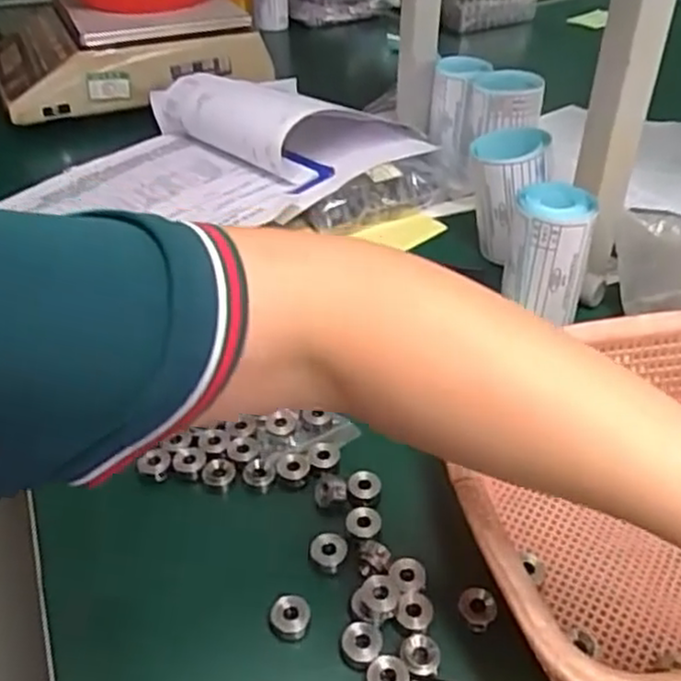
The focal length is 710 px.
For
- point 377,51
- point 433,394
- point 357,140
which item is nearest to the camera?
point 433,394

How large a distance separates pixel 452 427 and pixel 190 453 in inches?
9.05

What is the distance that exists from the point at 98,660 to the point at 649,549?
0.290m

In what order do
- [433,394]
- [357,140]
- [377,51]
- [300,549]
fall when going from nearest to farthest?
[433,394] < [300,549] < [357,140] < [377,51]

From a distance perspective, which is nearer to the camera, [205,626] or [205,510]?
[205,626]

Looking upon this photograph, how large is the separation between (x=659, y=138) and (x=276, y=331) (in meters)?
0.735

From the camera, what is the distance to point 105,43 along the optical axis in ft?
2.669

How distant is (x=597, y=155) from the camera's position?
0.521 metres

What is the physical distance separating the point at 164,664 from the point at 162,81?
678mm

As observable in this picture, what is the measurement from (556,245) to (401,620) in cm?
27.9

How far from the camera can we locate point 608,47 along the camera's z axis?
0.474 metres

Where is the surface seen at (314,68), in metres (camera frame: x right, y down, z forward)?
(-0.044, -0.464, 1.208)

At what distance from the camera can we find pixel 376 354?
0.258 meters

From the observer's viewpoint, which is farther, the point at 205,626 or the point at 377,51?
the point at 377,51

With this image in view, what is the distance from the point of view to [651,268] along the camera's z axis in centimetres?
52.2

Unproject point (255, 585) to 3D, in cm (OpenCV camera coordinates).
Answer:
(-4.5, 13.0, 38.5)

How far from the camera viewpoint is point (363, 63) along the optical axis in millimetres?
1171

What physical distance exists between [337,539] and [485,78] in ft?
1.698

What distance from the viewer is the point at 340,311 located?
0.855ft

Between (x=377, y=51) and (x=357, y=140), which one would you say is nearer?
(x=357, y=140)

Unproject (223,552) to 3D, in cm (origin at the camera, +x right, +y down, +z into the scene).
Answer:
(-6.4, 11.7, 40.1)

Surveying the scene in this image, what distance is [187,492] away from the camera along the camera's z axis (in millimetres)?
432

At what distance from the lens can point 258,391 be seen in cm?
27.1
